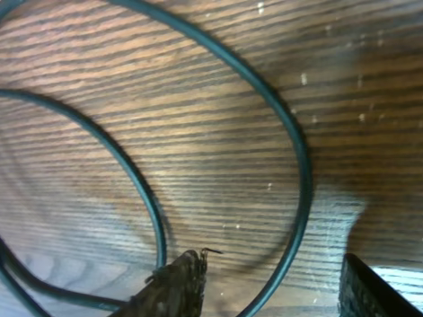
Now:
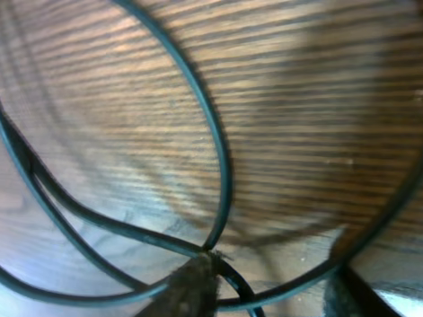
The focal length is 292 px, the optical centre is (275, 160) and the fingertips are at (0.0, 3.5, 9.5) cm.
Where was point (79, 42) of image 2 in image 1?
[37, 134]
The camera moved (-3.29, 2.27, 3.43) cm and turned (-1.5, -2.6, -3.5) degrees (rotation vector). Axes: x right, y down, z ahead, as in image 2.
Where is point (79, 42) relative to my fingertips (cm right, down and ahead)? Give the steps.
Match in image 1: (37, 134)
Lens distortion: small
Corrected for the turn = (37, 134) rotated by (1.5, 2.6, 3.5) degrees = (60, 114)
Shift in y = 114 - 42 = 72 px
Pixels from centre = 114 - 160 = -46 px
Depth = (focal length * move down - pixels from centre * move ahead) / shift = (292 * 2.27 - (-46) * 3.43) / 72 = (662.84 - (-157.78)) / 72 = 820.62 / 72 = 11.4 cm
Right of the camera = (x - centre x) * depth / focal length = (79 - 275) * 11.4 / 292 = -7.7 cm
Down from the camera = (y - centre y) * depth / focal length = (42 - 160) * 11.4 / 292 = -4.6 cm
From the fingertips = (right, down, depth) - fingertips = (-7.7, -4.6, 11.4) - (0.0, 3.5, 9.5) = (-7.7, -8.1, 1.9) cm
Would the fingertips close on that exact spot? no
